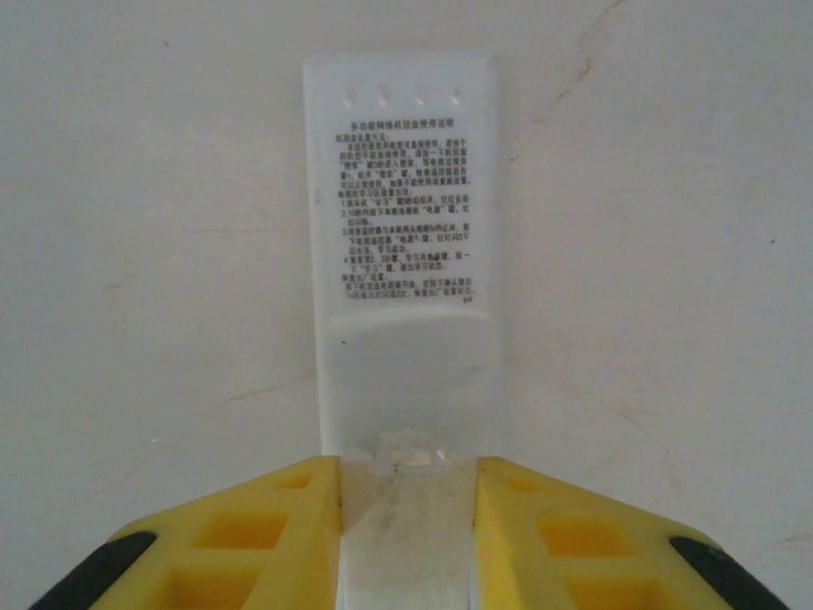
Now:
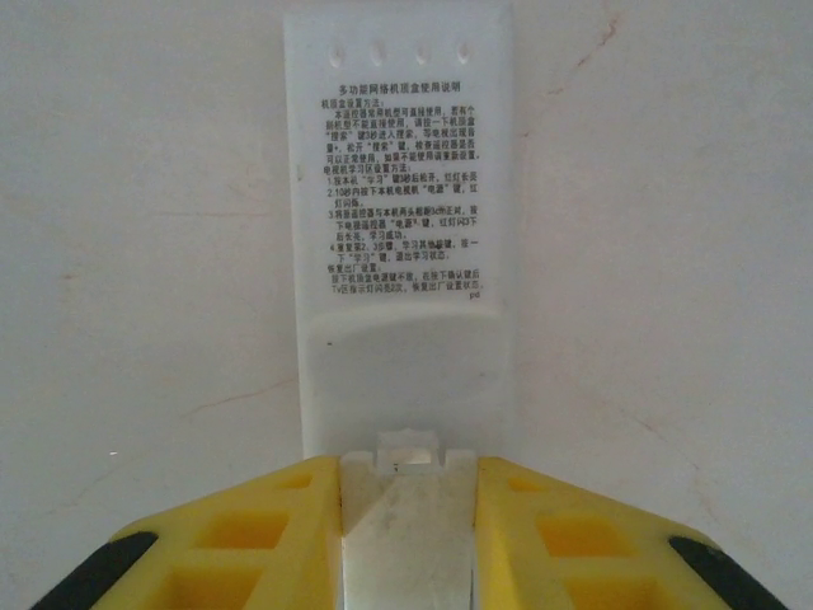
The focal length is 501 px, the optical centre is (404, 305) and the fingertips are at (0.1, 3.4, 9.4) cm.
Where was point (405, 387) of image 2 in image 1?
[409, 379]
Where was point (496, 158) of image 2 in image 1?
[484, 183]
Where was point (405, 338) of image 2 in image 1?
[409, 337]
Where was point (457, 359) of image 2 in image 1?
[454, 355]
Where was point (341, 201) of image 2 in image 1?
[353, 220]
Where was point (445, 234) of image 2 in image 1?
[442, 248]
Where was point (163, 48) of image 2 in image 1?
[197, 88]
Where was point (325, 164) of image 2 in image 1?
[339, 189]
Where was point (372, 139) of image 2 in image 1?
[379, 167]
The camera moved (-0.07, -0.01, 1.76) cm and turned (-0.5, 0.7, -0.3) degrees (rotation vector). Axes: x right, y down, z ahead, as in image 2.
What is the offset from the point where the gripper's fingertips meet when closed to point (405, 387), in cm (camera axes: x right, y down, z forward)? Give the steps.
Match in image 1: (409, 379)
Lens distortion: small
Without the rotation = (409, 379) rotated by (0.5, -0.7, 0.3) degrees = (403, 375)
Shift in y = 375 - 387 = -12 px
Pixels from centre = 375 - 305 = 70 px
Depth = (focal length × move down - pixels from centre × move ahead) / shift = (501 × (-0.01) - 70 × 1.76) / (-12) = (-5.01 - 123.2) / (-12) = -128.21 / (-12) = 10.7 cm
Right of the camera = (x - centre x) × depth / focal length = (405 - 404) × 10.7 / 501 = 0.0 cm
Down from the camera = (y - centre y) × depth / focal length = (387 - 305) × 10.7 / 501 = 1.8 cm
Offset = (right, down, depth) - fingertips = (0.0, 1.8, 10.7) - (0.1, 3.4, 9.4) = (-0.1, -1.6, 1.3) cm
Would closing now pinch that exact spot? no
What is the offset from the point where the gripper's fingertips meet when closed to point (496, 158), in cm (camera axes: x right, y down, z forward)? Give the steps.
Match in image 1: (484, 183)
Lens distortion: small
Without the rotation = (484, 183) rotated by (0.5, -0.7, 0.3) degrees = (479, 179)
Shift in y = 179 - 158 = 21 px
Pixels from centre = 179 - 305 = -126 px
Depth = (focal length × move down - pixels from centre × move ahead) / shift = (501 × (-0.01) - (-126) × 1.76) / 21 = (-5.01 - (-221.76)) / 21 = 216.75 / 21 = 10.3 cm
Right of the camera = (x - centre x) × depth / focal length = (496 - 404) × 10.3 / 501 = 1.9 cm
Down from the camera = (y - centre y) × depth / focal length = (158 - 305) × 10.3 / 501 = -3.0 cm
Offset = (right, down, depth) - fingertips = (1.9, -3.0, 10.3) - (0.1, 3.4, 9.4) = (1.8, -6.4, 0.9) cm
Would closing now pinch that exact spot? no
